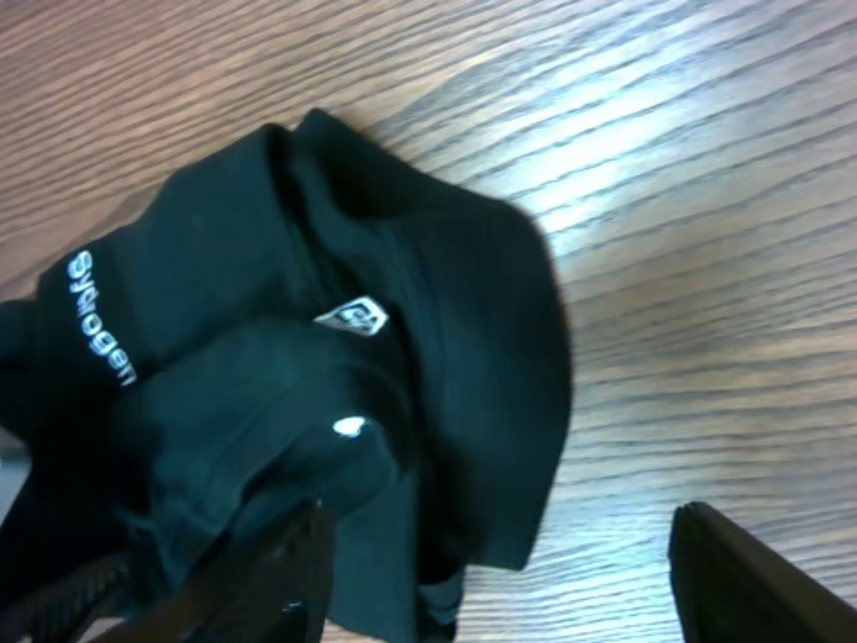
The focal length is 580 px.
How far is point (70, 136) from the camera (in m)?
0.26
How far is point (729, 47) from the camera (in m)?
0.19
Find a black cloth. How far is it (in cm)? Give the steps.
Position in the image: (170, 383)
Endpoints: (138, 220), (518, 569)
Apparent size = √((518 − 138)² + (569 − 220)²) = 516 px
Actual size ≈ 20.9 cm
Depth = focal length × actual size / apparent size = 580 × 20.9 / 516 = 23.5 cm
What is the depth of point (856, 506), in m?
0.21
